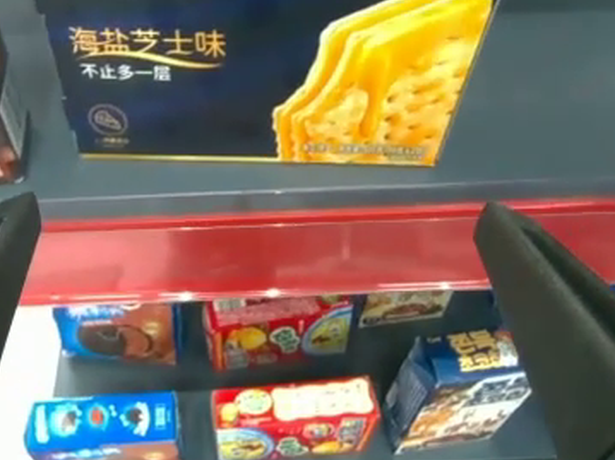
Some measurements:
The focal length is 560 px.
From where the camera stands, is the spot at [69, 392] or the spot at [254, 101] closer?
The spot at [254, 101]

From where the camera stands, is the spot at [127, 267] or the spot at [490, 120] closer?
The spot at [127, 267]

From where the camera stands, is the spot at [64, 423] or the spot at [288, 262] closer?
The spot at [288, 262]

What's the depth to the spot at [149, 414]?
0.494 meters

